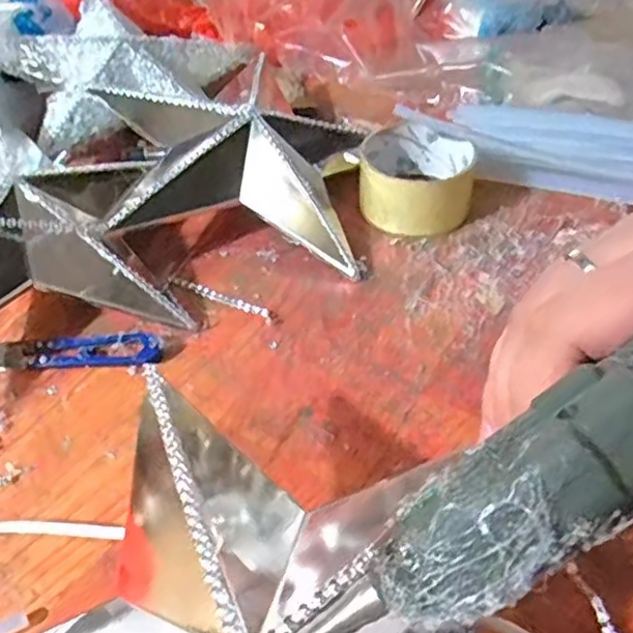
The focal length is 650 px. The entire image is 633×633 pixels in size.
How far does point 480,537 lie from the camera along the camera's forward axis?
0.427 feet

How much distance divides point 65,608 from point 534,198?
0.398 m

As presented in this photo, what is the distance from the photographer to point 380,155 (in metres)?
0.486

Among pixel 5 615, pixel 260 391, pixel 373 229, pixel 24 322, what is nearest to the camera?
pixel 5 615

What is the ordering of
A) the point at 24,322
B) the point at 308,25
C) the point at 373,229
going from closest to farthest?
the point at 24,322 < the point at 373,229 < the point at 308,25

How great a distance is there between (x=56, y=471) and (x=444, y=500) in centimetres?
25.7

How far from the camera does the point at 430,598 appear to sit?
0.135 m

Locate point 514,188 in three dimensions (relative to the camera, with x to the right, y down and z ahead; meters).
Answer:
(0.150, -0.097, 0.493)

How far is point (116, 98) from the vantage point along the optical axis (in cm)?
48.9

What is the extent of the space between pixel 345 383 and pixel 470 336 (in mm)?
83

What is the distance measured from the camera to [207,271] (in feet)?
1.432

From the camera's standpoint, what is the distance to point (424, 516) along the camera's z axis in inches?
5.45

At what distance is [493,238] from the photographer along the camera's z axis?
0.448m

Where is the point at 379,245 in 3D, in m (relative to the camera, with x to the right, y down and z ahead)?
(0.044, -0.050, 0.454)

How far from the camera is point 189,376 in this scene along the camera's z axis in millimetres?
373

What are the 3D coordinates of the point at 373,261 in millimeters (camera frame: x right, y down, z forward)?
(39, -37, 440)

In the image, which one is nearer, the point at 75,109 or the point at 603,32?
the point at 75,109

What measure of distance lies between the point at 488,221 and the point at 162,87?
0.285 metres

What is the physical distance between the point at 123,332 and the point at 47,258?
2.48 inches

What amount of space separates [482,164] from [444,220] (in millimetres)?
82

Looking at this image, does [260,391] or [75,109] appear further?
[75,109]

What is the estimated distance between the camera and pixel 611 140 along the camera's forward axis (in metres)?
0.508
